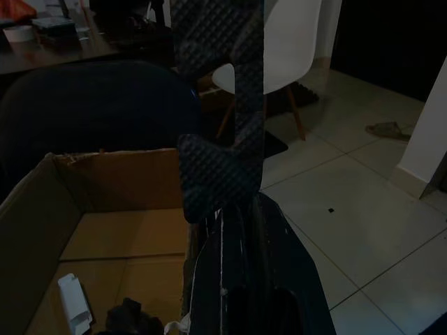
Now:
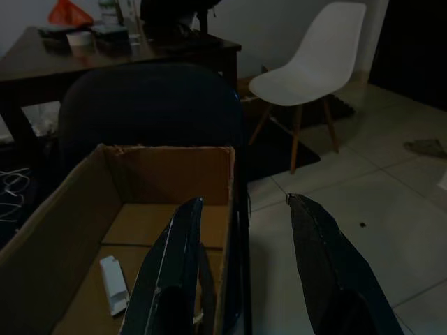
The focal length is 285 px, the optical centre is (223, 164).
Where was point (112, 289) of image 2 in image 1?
[71, 311]
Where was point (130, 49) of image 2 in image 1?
[79, 44]
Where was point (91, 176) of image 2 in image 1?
[40, 190]
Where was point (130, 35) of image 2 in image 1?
[78, 29]
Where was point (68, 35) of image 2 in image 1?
[5, 30]
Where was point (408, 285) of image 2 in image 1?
[375, 265]
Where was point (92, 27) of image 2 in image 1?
[34, 20]
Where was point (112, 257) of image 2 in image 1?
[71, 275]
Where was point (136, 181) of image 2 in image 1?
[94, 190]
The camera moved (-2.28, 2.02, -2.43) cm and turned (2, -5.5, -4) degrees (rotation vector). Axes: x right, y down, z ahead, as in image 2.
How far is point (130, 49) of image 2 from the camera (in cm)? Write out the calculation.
Match in image 1: (79, 44)
Lens distortion: small
With the camera's turn undone = (79, 44) rotated by (-2, 5.5, 4) degrees = (121, 52)
Disparity in x = 121 - 130 = -9 px, too small to triangulate
Depth: about 90.7 cm
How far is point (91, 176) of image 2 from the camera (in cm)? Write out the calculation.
Match in image 1: (40, 190)
Lens distortion: small
With the camera's turn undone = (40, 190) rotated by (-2, 5.5, 4) degrees = (74, 187)
Disparity in x = 74 - 91 = -17 px
Pixels from centre = 74 - 223 = -149 px
Depth = (focal length * move right - pixels from centre * move ahead) / disparity = (285 * (-2.28) - (-149) * (-2.43)) / (-17) = (-649.8 - 362.07) / (-17) = -1011.87 / (-17) = 59.5 cm
